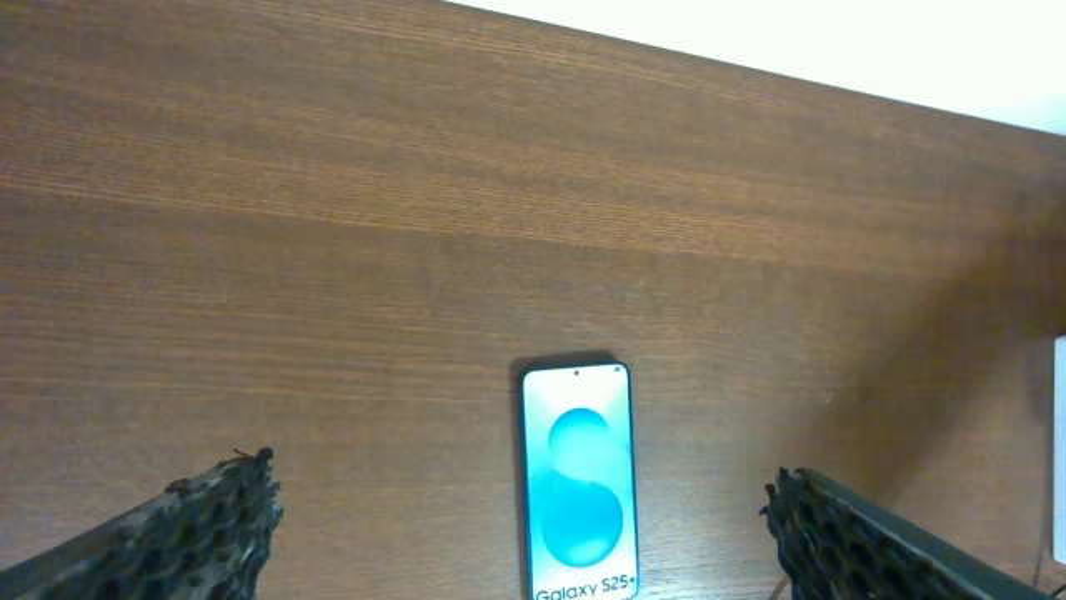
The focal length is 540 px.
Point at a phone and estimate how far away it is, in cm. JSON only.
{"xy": [575, 397], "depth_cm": 34.9}
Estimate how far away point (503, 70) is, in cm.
35.6
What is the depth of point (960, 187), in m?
0.476
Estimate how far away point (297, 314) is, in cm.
31.3
